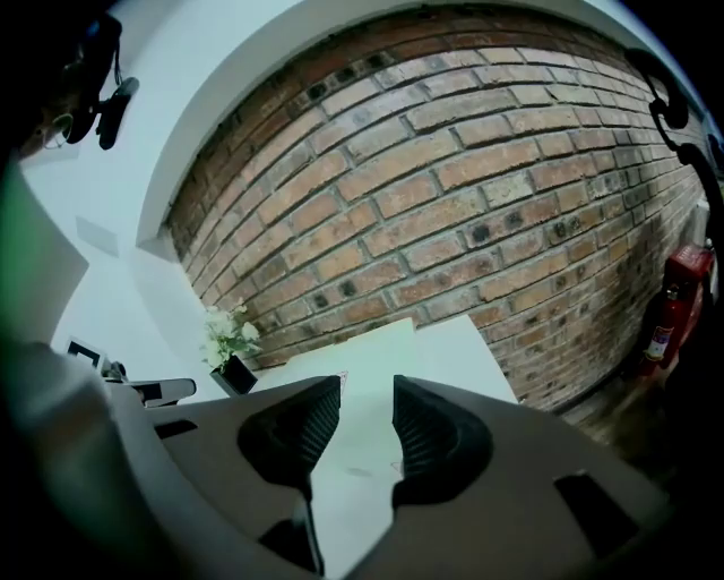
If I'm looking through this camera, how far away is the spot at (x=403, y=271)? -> About 0.340 m.
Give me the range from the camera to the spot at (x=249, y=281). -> 0.431 m.
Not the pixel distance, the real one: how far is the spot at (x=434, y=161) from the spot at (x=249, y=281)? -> Roughly 0.529 m.
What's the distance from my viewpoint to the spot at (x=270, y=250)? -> 0.382 m from the camera.
